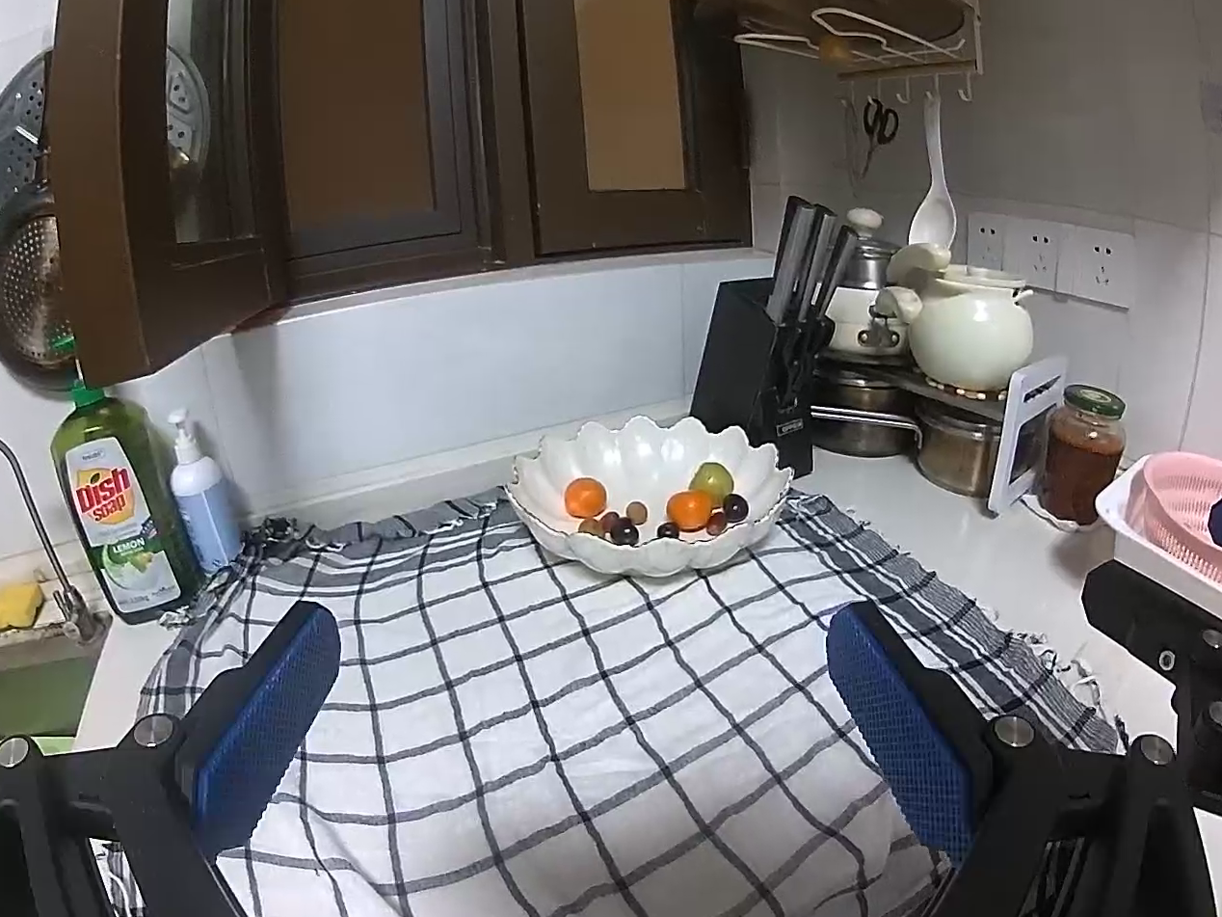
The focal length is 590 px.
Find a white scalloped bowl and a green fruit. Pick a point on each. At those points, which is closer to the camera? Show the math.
White scalloped bowl: pixel (646, 462), depth ≈ 69.6 cm
Green fruit: pixel (715, 479), depth ≈ 60.9 cm
Depths: 60.9 < 69.6
Answer: green fruit
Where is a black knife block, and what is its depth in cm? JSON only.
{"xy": [758, 366], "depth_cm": 62.2}
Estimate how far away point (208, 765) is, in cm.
6.0
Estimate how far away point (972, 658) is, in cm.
36.9
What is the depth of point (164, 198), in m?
0.30
